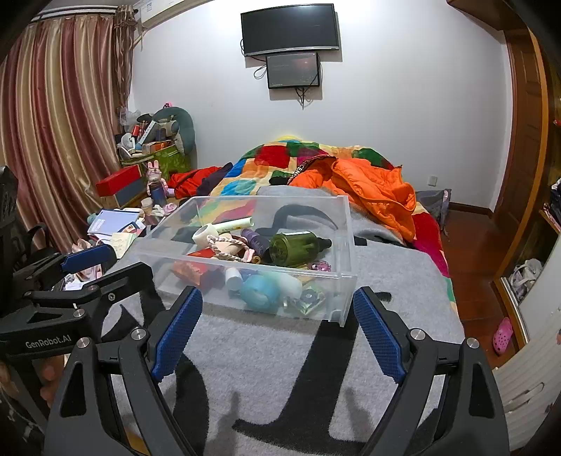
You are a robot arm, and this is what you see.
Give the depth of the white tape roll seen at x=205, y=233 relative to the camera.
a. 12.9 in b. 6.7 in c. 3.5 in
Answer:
a
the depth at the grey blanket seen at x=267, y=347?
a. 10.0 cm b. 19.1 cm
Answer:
b
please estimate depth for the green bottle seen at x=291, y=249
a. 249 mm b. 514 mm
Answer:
a
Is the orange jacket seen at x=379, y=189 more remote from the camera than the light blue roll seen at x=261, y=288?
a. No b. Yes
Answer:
b
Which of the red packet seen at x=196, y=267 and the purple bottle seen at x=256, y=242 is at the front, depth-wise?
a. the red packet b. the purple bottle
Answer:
a
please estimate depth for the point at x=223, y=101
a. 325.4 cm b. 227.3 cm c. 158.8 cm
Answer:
c
